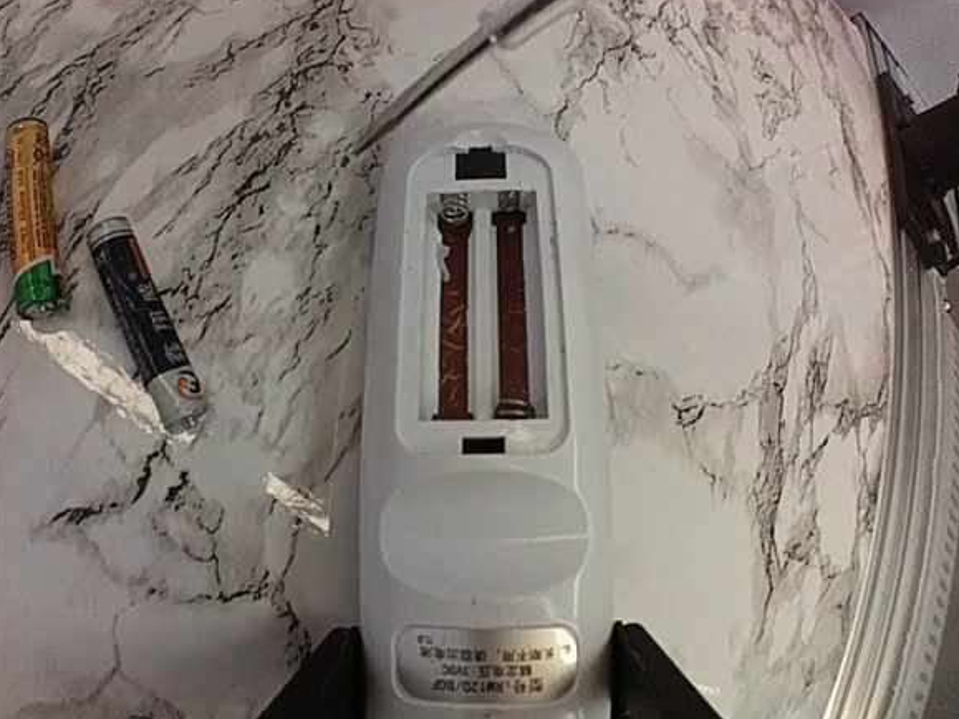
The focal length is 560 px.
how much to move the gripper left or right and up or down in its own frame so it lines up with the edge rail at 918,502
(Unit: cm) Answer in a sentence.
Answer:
The alignment correction needed for the edge rail at 918,502 in the end effector's frame is 22.2 cm right and 6.7 cm down.
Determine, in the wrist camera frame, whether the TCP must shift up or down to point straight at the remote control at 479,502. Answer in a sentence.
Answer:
Shift up, then it points at the remote control at 479,502.
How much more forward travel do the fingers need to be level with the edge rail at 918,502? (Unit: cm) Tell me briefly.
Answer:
11.0 cm along the approach axis.
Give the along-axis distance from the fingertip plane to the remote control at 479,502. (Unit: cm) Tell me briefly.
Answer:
0.6 cm along the approach axis.
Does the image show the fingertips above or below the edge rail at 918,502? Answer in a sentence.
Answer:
The fingertips appear below the edge rail at 918,502 in the image.
